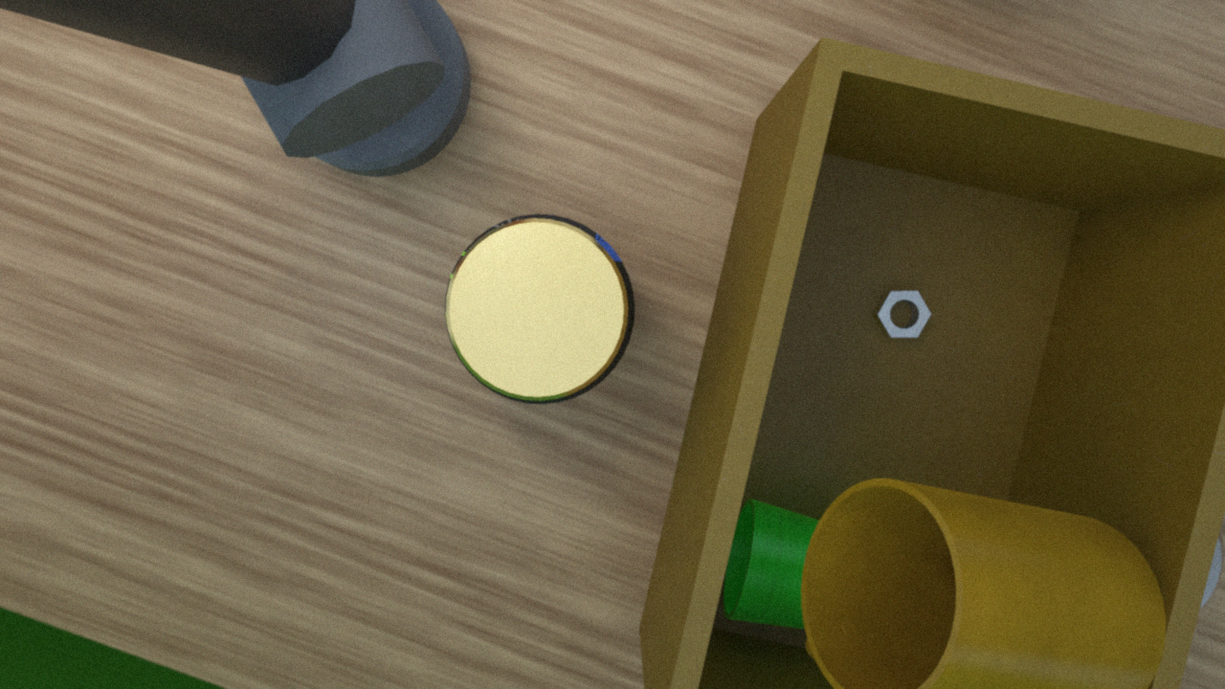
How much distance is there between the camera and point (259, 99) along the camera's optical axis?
0.413 meters

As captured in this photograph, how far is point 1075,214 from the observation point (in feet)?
1.795

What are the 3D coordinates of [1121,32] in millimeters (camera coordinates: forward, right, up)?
(546, 287, 176)

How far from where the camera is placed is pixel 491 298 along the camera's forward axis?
16.86 inches

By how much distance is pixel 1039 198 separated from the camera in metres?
0.536

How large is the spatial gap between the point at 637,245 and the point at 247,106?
23.4cm

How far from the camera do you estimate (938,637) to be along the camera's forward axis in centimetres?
43.9

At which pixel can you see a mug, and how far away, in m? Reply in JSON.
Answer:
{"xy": [1011, 595], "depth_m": 0.351}

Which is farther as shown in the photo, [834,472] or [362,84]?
[834,472]

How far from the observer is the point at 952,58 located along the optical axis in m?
0.546

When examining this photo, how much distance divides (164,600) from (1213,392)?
54.5 centimetres

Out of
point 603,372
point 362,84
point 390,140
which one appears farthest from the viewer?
point 390,140

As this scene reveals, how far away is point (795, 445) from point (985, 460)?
109 millimetres

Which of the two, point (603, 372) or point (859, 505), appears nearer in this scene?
point (859, 505)

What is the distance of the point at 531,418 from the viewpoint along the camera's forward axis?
555mm

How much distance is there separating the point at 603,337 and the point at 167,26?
209mm

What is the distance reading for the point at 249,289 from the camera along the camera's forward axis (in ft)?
1.809

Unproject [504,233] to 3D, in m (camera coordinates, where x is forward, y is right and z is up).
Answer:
(0.427, -0.048, 0.049)
